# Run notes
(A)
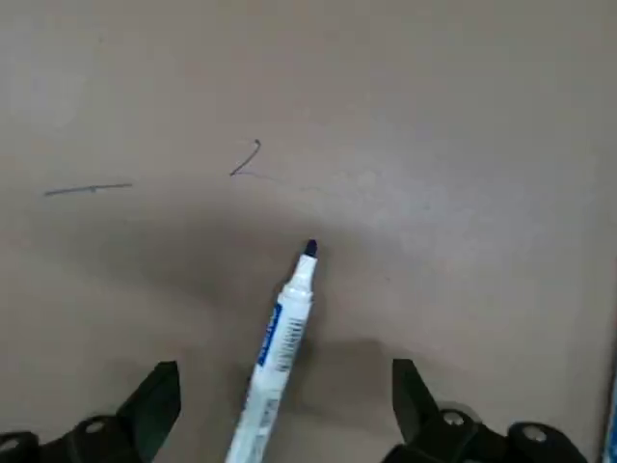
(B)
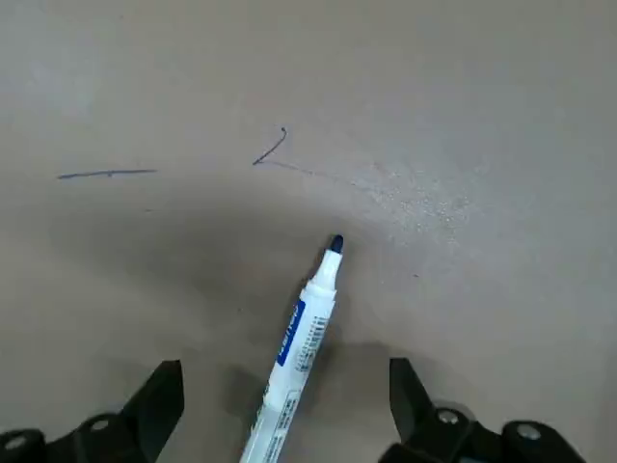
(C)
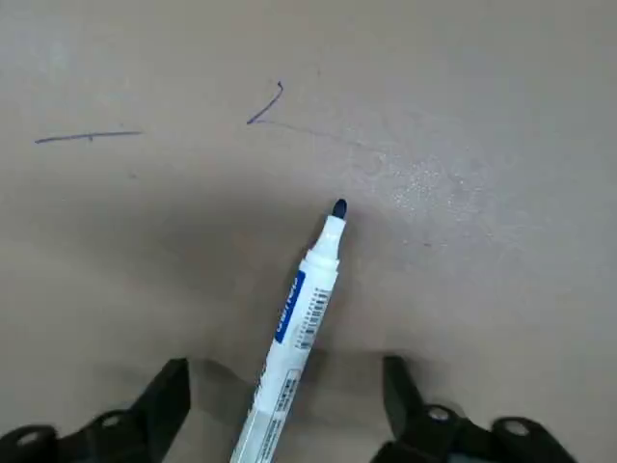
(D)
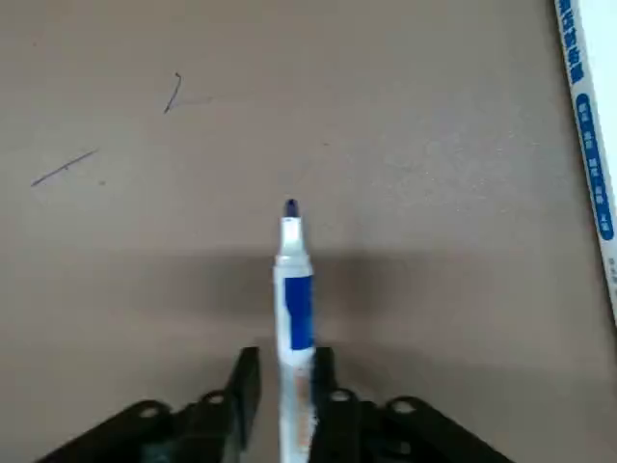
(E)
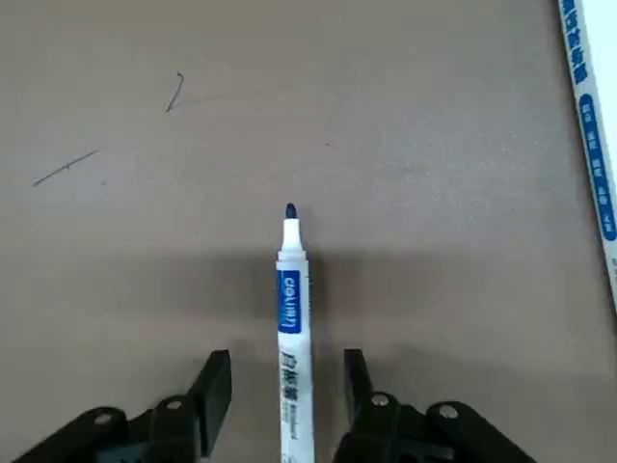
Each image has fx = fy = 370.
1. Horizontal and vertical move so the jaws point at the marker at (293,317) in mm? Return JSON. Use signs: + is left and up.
{"left_mm": -2, "up_mm": 20}
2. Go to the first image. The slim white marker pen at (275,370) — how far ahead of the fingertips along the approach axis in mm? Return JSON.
{"estimate_mm": 6}
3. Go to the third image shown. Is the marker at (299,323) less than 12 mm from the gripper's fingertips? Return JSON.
{"estimate": false}
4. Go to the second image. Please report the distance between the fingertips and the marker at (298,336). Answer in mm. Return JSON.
{"estimate_mm": 12}
